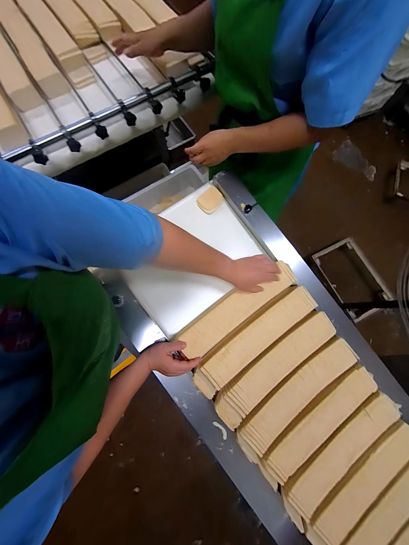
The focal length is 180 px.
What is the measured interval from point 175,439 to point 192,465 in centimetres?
16.6

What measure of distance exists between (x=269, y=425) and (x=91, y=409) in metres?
0.417

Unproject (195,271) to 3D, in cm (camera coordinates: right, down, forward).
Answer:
(-2.0, -0.3, 40.1)

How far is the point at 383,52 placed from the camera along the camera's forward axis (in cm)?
27.2

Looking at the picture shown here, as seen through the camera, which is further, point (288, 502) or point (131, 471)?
point (131, 471)

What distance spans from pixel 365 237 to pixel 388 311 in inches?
25.05

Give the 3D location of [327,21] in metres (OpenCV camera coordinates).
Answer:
(0.178, -0.363, 0.265)

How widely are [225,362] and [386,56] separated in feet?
2.070

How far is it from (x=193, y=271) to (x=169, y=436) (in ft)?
4.315

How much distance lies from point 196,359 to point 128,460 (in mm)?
1157

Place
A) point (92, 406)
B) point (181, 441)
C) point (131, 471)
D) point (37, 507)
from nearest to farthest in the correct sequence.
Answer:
point (37, 507)
point (92, 406)
point (131, 471)
point (181, 441)

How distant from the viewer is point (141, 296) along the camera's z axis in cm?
52.2

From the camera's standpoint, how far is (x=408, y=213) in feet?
4.448

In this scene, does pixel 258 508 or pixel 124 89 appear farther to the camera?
pixel 124 89

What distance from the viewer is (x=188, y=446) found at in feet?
3.839

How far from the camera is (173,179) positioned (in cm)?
89.7

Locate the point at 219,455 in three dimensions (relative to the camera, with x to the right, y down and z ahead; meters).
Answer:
(0.039, 0.471, 0.473)

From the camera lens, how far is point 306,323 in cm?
50.5

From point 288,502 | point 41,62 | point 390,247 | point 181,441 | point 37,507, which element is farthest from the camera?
point 390,247

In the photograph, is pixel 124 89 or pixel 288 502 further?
pixel 124 89

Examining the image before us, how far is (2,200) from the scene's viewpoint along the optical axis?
0.138 m

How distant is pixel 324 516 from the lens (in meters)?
0.432

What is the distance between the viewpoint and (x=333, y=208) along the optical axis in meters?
1.689
